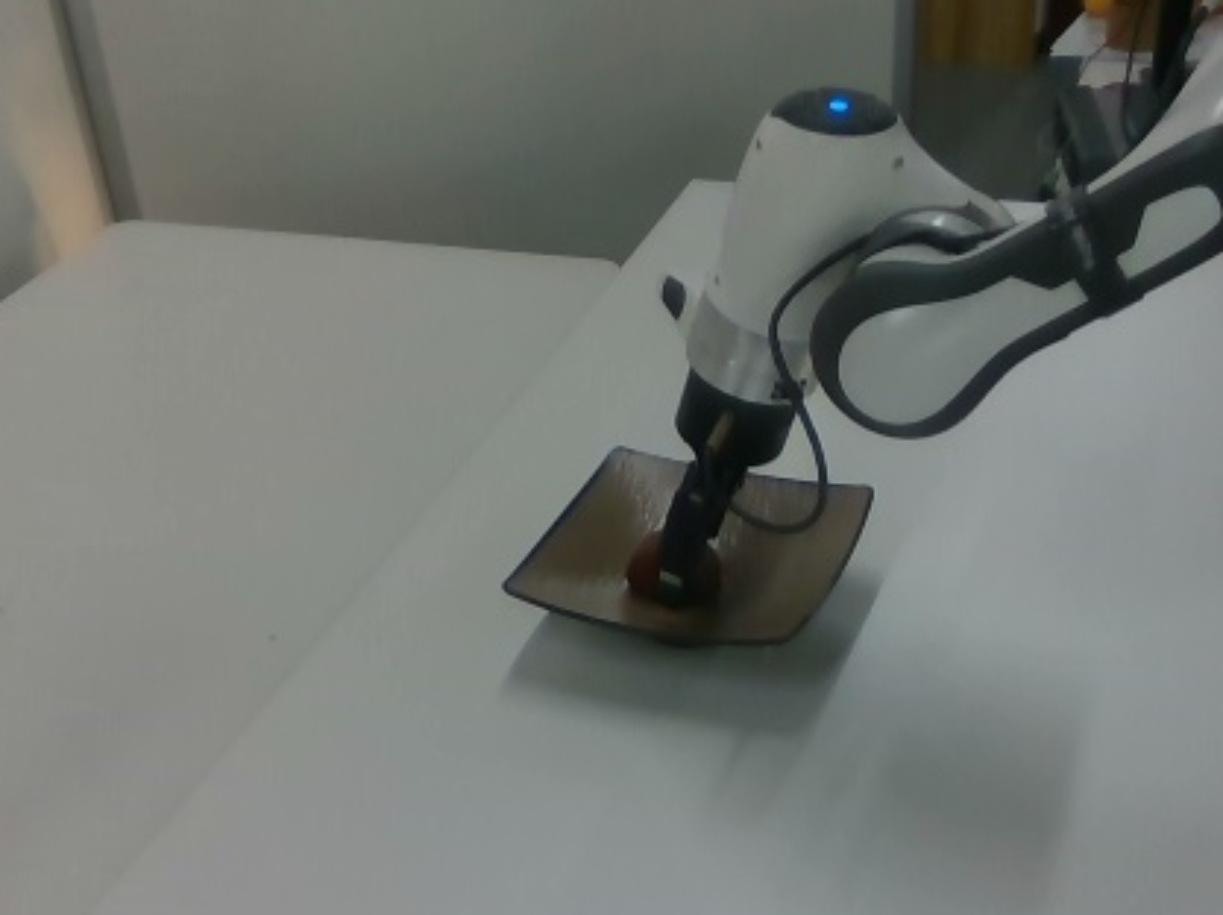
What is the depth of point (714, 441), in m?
1.135
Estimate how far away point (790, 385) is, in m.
1.095
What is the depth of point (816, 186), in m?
1.007
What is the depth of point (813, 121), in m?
1.000
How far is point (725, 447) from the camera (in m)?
1.134
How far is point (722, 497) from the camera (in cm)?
117.3
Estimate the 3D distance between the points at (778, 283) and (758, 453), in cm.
12.7
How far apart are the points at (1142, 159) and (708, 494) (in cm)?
35.6
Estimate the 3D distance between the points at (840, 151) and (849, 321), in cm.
10.5
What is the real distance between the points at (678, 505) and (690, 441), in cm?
4.4
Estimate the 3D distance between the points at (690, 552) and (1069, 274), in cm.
31.9
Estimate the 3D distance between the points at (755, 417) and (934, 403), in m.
0.171
